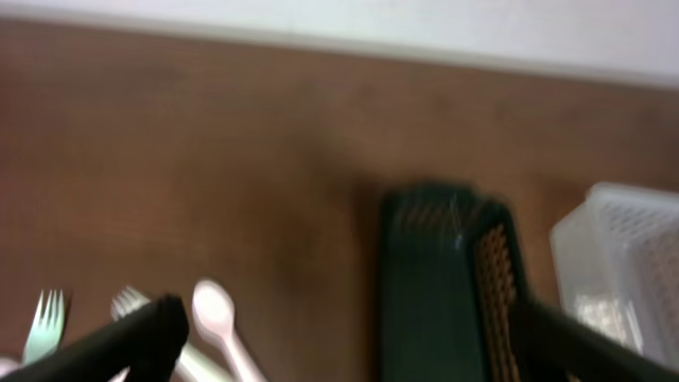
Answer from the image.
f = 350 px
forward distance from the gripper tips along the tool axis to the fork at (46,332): 152 millimeters.
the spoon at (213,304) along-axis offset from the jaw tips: 183 millimeters.
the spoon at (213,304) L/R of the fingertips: Left.
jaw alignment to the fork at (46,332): 271 millimeters to the left and 182 millimeters down.
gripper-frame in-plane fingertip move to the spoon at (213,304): 126 millimeters to the left and 175 millimeters down.
